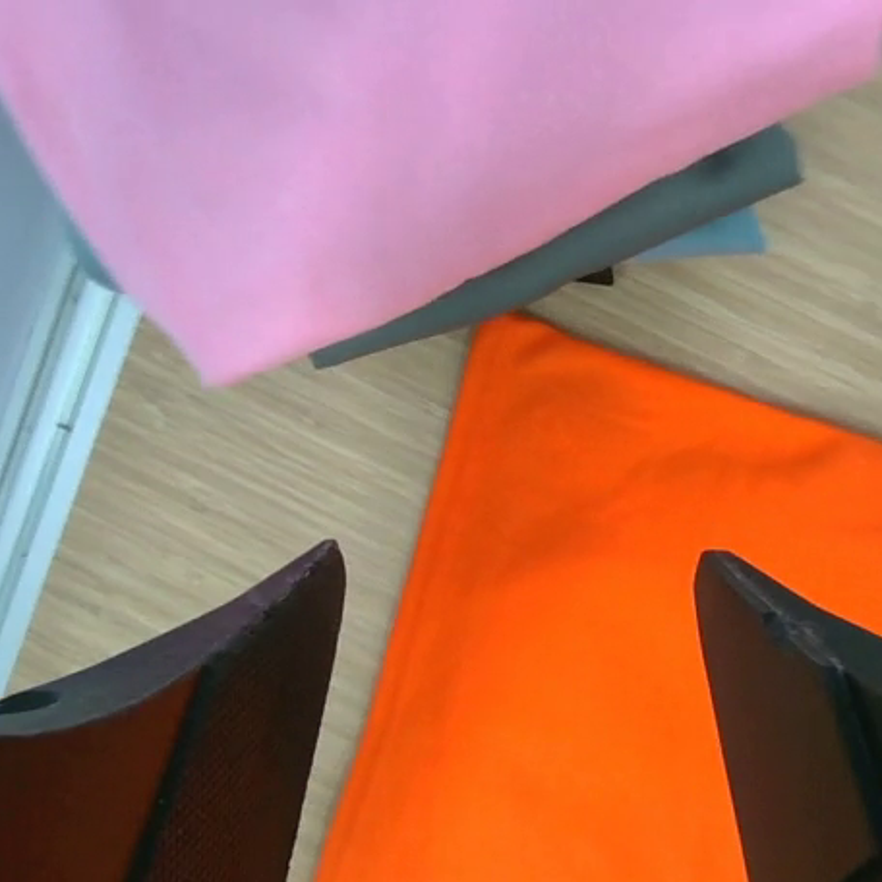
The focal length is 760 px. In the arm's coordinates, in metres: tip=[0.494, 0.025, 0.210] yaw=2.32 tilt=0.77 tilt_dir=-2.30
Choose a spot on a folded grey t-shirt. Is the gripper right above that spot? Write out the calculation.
Folded grey t-shirt: pixel (697, 204)
Going straight down, the gripper lands at: (564, 465)
Offset right in the picture ≈ 0.044 m
Offset up in the picture ≈ 0.091 m
Picture right, in the arm's axes = (cos(yaw), sin(yaw)) = (cos(2.32), sin(2.32)) = (-0.681, 0.732)
Picture up, in the arm's axes = (-sin(yaw), cos(yaw)) = (-0.732, -0.681)
Move = offset right · picture right + offset up · picture up = 0.044 · (-0.681, 0.732) + 0.091 · (-0.732, -0.681) = (-0.097, -0.030) m
Goal = tip + move = (0.494, 0.025) + (-0.097, -0.030) = (0.397, -0.005) m
Distance to move = √((-0.097)² + (-0.030)²) = 0.102 m
Lined up (within 0.02 m)? 0.102 ≥ 0.02, so no
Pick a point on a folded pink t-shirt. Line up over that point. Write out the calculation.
Folded pink t-shirt: pixel (409, 157)
Going straight down, the gripper lands at: (564, 465)
Offset right in the picture ≈ -0.037 m
Offset up in the picture ≈ 0.094 m
Picture right, in the arm's axes = (cos(yaw), sin(yaw)) = (cos(2.32), sin(2.32)) = (-0.681, 0.732)
Picture up, in the arm's axes = (-sin(yaw), cos(yaw)) = (-0.732, -0.681)
Move = offset right · picture right + offset up · picture up = -0.037 · (-0.681, 0.732) + 0.094 · (-0.732, -0.681) = (-0.044, -0.091) m
Goal = tip + move = (0.494, 0.025) + (-0.044, -0.091) = (0.450, -0.066) m
Distance to move = √((-0.044)² + (-0.091)²) = 0.101 m
Lined up already (within 0.02 m)? 0.101 ≥ 0.02, so no
